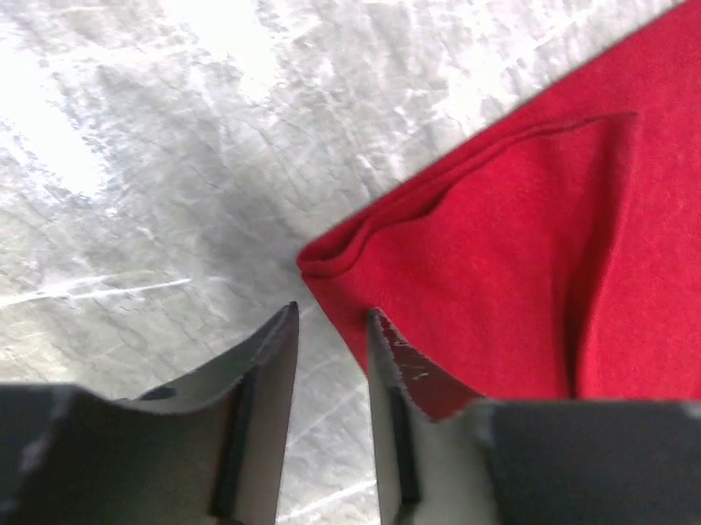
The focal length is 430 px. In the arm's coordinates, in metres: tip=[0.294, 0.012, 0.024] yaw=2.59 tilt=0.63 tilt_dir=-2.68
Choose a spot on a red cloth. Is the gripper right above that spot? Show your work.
Red cloth: at (533, 261)
Spot straight below the gripper: (322, 302)
Error right in the picture: about 0.096 m
Error up in the picture: about 0.006 m
Picture right, in the arm's axes = (cos(yaw), sin(yaw)) = (cos(2.59), sin(2.59)) = (-0.852, 0.524)
Picture up, in the arm's axes = (-sin(yaw), cos(yaw)) = (-0.524, -0.852)
Move = error right * picture right + error up * picture up = 0.096 * (-0.852, 0.524) + 0.006 * (-0.524, -0.852) = (-0.085, 0.045) m
Goal = tip + move = (0.294, 0.012) + (-0.085, 0.045) = (0.209, 0.057) m
Length of the move = sqrt((-0.085)^2 + 0.045^2) = 0.096 m
Lined up (within 0.02 m)? 0.096 >= 0.02, so no
